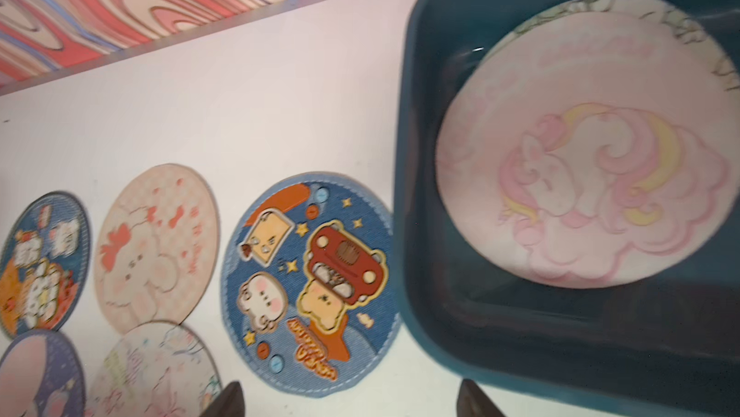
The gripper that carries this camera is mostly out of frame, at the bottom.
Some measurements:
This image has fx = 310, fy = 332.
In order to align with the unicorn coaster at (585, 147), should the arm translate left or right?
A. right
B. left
A
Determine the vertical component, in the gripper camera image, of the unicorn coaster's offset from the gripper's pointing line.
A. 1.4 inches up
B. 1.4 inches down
A
